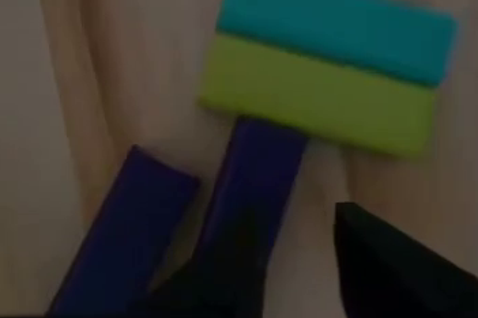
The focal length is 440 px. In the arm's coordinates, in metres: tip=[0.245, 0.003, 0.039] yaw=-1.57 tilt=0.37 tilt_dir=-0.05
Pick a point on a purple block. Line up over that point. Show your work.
Purple block: pixel (256, 175)
Where the gripper would land: (290, 207)
Offset right in the image: about -0.011 m
Offset up in the image: about 0.010 m
Image right, in the arm's axes = (cos(yaw), sin(yaw)) = (cos(-1.57), sin(-1.57)) = (0.001, -1.000)
Image up, in the arm's axes = (-sin(yaw), cos(yaw)) = (1.000, 0.001)
Move = offset right * image right + offset up * image up = -0.011 * (0.001, -1.000) + 0.010 * (1.000, 0.001) = (0.010, 0.011) m
New position = tip + move = (0.245, 0.003) + (0.010, 0.011) = (0.255, 0.014) m
Length of the move = sqrt(0.010^2 + 0.011^2) = 0.015 m
Lined up before the move (within 0.02 m)? 0.015 < 0.02, so yes
